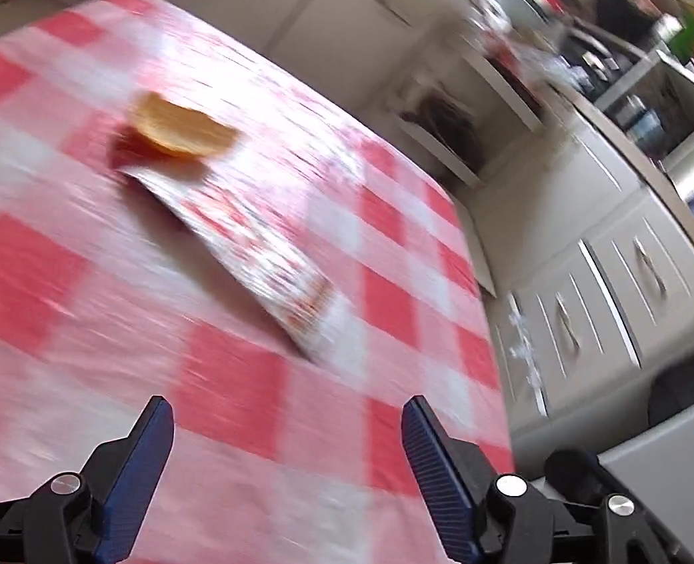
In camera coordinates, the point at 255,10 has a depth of 1042 millimeters.
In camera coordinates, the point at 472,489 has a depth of 77 millimeters.
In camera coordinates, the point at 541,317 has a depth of 861 millimeters.
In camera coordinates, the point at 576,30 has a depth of 1276 millimeters.
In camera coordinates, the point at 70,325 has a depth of 133 millimeters.
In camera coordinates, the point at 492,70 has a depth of 975 millimeters.
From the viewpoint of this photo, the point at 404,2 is 956 millimeters away.
